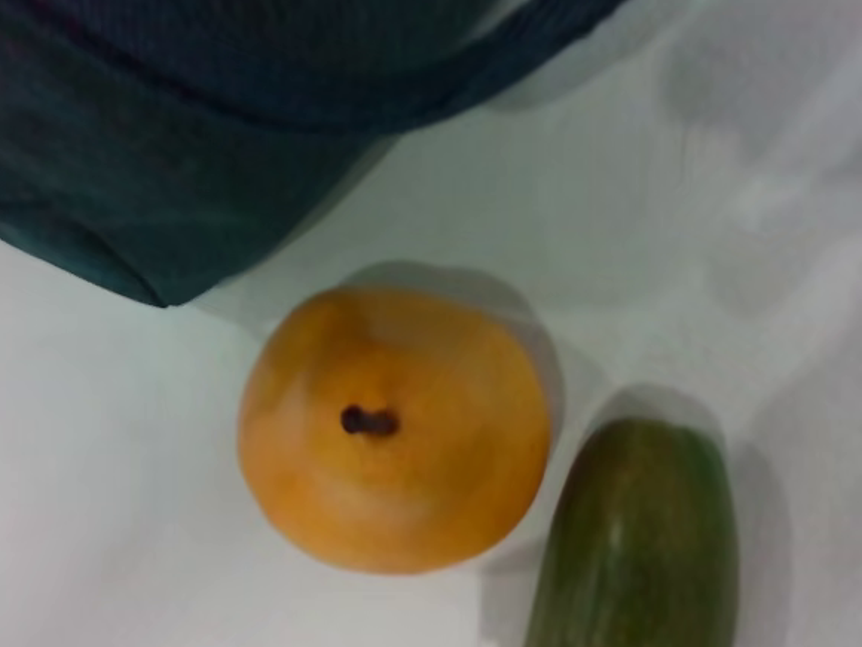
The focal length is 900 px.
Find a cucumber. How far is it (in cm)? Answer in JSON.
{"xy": [639, 582], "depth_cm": 20.5}
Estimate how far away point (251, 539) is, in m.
0.273
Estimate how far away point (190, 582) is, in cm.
27.5
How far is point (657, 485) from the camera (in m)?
0.212
